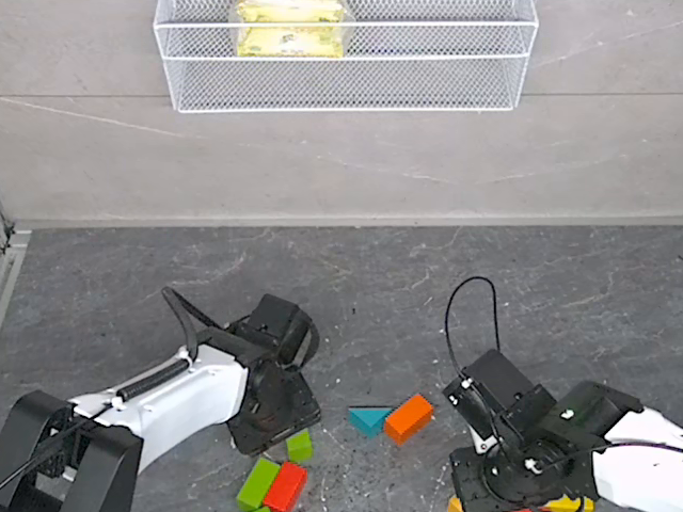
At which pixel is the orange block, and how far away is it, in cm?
(411, 417), 98.1 cm
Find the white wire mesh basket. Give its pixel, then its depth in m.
(410, 48), 0.901 m
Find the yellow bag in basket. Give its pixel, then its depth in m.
(278, 19), 0.892 m
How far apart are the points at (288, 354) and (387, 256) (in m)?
0.43
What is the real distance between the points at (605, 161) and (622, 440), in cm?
70.3
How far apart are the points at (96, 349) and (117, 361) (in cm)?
3.7
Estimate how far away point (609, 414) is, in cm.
59.5
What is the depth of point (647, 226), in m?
1.24
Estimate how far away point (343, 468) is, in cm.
96.6
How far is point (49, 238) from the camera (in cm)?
122.2
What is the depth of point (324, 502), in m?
0.94
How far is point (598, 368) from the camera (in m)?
1.06
